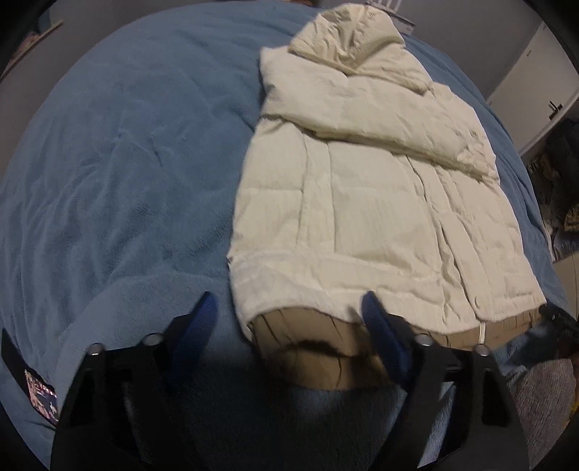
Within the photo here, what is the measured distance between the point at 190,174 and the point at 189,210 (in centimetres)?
5.2

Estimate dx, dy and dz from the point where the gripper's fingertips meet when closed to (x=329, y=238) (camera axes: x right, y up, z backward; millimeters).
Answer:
(35, 34, -70)

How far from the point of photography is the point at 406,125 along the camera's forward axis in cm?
27.2

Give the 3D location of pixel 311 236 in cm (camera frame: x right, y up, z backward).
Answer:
(1.7, 0.1, -19.8)

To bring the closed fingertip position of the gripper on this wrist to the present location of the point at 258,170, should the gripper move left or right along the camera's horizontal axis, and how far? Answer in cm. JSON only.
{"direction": "left", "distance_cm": 3.4}

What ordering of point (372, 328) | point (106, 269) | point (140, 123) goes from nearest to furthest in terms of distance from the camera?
point (372, 328) → point (106, 269) → point (140, 123)

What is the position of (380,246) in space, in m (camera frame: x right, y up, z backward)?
(0.088, -0.009, -0.209)

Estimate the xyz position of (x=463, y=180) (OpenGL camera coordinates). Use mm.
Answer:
(300, 101, -296)

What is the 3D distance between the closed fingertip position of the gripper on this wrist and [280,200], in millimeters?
111

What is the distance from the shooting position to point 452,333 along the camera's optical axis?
14.8 centimetres

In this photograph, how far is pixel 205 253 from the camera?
0.687 ft

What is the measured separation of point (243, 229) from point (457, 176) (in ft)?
1.175

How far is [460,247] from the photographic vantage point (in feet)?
0.683

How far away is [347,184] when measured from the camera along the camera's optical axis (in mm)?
237

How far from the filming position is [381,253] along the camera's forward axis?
20.8 centimetres

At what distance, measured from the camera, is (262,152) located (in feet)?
0.785

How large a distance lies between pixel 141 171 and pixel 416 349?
1.056 feet

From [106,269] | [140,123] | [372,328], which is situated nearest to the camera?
[372,328]

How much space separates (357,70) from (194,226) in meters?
0.390

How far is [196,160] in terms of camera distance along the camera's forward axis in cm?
25.2

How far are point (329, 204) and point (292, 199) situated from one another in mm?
37

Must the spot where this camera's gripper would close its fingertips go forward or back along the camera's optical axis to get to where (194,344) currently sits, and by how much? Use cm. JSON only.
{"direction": "back", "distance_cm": 4.9}

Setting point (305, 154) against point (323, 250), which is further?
point (305, 154)

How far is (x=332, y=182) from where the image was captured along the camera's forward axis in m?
0.237

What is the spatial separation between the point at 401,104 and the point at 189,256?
0.375m

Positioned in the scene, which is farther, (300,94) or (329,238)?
(300,94)

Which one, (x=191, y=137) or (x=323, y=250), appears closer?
(x=323, y=250)
